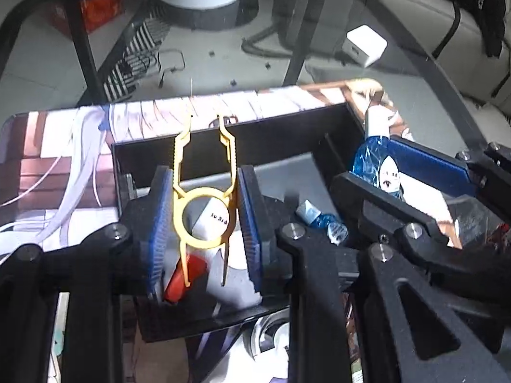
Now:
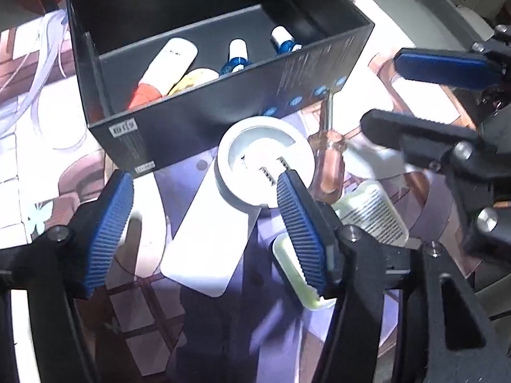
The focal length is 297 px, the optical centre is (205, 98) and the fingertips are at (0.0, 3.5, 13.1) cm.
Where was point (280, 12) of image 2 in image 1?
[330, 172]
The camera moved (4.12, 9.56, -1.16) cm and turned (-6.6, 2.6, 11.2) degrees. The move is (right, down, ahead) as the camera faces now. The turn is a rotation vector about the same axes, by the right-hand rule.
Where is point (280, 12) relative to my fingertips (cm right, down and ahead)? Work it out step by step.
Same point in image 1: (330, 172)
Lens distortion: too large to triangulate
Depth ~ 25.4 cm
Right of the camera ~ 6.7 cm
Down from the camera ~ -7.7 cm
From the fingertips = (right, down, depth) - fingertips = (6.7, -7.7, 25.4) - (0.0, 3.5, 13.1) = (6.7, -11.2, 12.3) cm
If I closed now, would that point be between the fingertips? no
